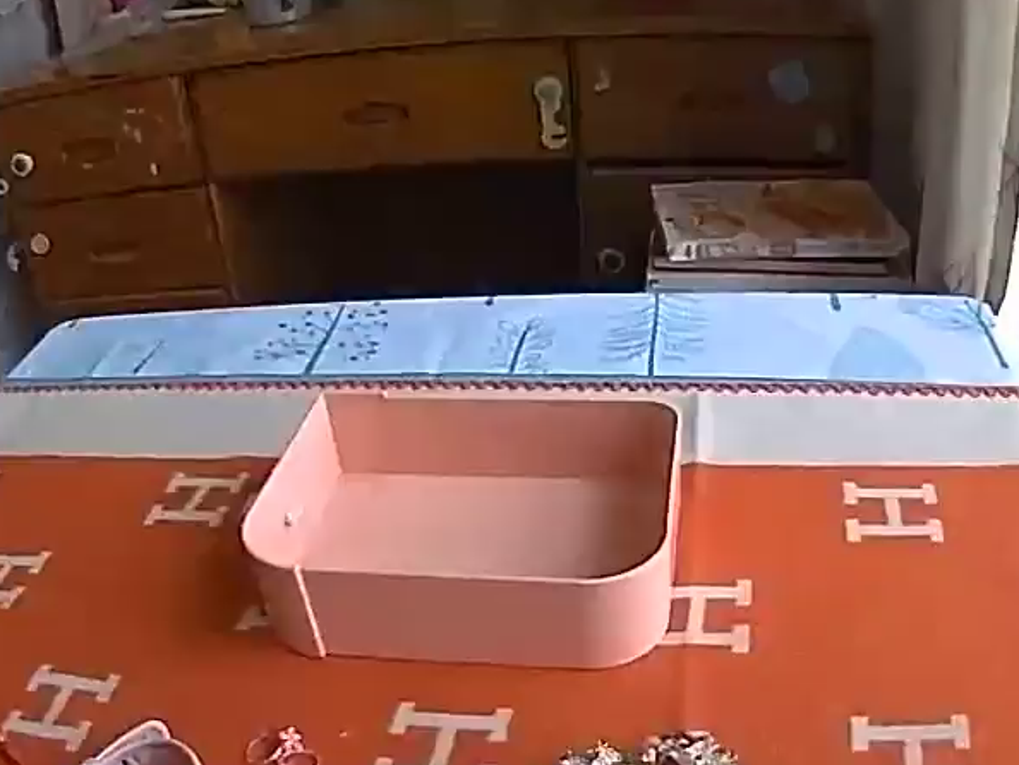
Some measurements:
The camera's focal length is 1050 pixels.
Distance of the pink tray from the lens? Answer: approx. 482 millimetres
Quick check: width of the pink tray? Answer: approx. 188 millimetres
